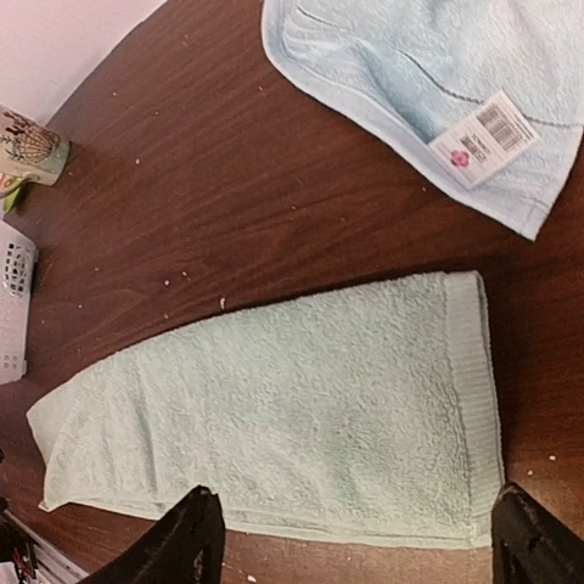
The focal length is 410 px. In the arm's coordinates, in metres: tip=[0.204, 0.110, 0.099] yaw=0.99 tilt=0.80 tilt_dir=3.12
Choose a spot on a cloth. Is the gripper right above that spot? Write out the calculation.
Cloth: pixel (335, 413)
Going straight down, the gripper lands at: (447, 457)
Error right in the image ≈ -0.060 m
Error up in the image ≈ 0.018 m
Image right, in the arm's axes = (cos(yaw), sin(yaw)) = (cos(0.99), sin(0.99)) = (0.549, 0.836)
Image up, in the arm's axes = (-sin(yaw), cos(yaw)) = (-0.836, 0.549)
Move = error right × image right + error up × image up = -0.060 × (0.549, 0.836) + 0.018 × (-0.836, 0.549) = (-0.048, -0.040) m
New position = tip + move = (0.204, 0.110) + (-0.048, -0.040) = (0.156, 0.070) m
Length of the move = √((-0.048)² + (-0.040)²) = 0.062 m
Lined up (within 0.02 m)? 0.062 ≥ 0.02, so no
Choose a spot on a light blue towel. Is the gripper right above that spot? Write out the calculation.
Light blue towel: pixel (405, 67)
Going straight down, the gripper lands at: (447, 457)
Error right in the image ≈ -0.004 m
Error up in the image ≈ 0.198 m
Image right, in the arm's axes = (cos(yaw), sin(yaw)) = (cos(0.99), sin(0.99)) = (0.549, 0.836)
Image up, in the arm's axes = (-sin(yaw), cos(yaw)) = (-0.836, 0.549)
Move = error right × image right + error up × image up = -0.004 × (0.549, 0.836) + 0.198 × (-0.836, 0.549) = (-0.168, 0.105) m
New position = tip + move = (0.204, 0.110) + (-0.168, 0.105) = (0.036, 0.215) m
Length of the move = √((-0.168)² + 0.105²) = 0.198 m
Lined up (within 0.02 m)? 0.198 ≥ 0.02, so no
